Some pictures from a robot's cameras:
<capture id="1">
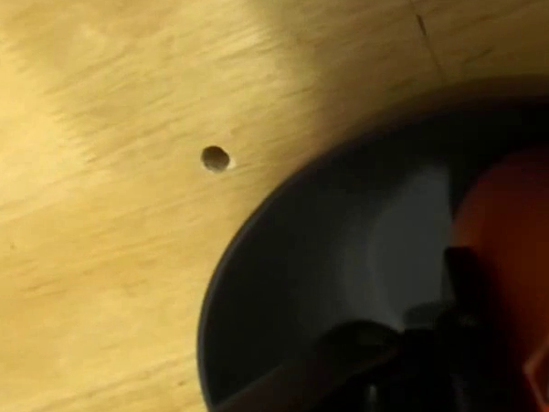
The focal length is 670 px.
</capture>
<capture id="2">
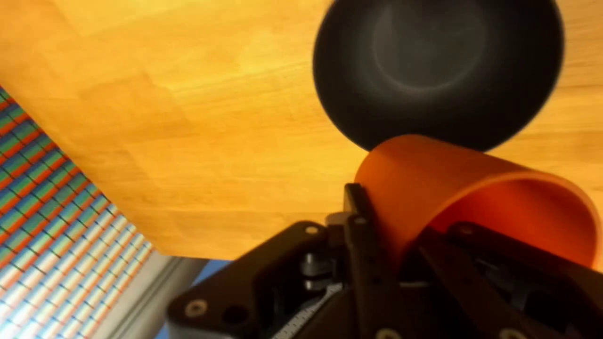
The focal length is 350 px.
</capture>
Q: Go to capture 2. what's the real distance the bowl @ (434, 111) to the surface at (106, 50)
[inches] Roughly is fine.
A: 15 inches
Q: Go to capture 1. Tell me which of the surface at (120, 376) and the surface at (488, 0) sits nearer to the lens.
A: the surface at (488, 0)
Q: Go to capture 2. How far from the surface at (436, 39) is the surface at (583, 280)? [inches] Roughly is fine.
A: 10 inches
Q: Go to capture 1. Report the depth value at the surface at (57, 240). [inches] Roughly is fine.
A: 11 inches
